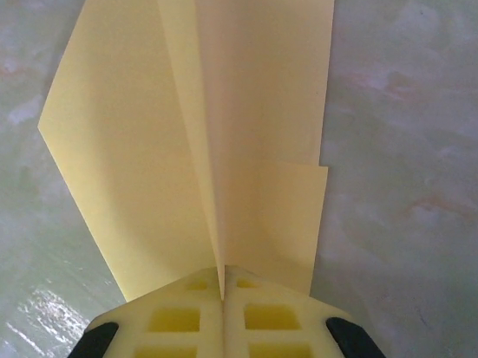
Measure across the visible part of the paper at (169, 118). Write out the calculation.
Real span ≈ 10.1 cm
Edge pixels: (42, 112), (321, 127)
Span in the image = sqrt((321 - 42)^2 + (127 - 112)^2) = 279 px
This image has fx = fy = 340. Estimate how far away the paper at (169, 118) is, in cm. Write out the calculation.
Depth = focal length * real span / span in the image = 340 * 10.1 / 279 = 12.3 cm
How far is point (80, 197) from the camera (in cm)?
11.4
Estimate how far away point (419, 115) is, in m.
0.104
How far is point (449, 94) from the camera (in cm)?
10.4
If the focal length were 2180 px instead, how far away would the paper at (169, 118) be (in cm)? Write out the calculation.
Depth = focal length * real span / span in the image = 2180 * 10.1 / 279 = 78.9 cm
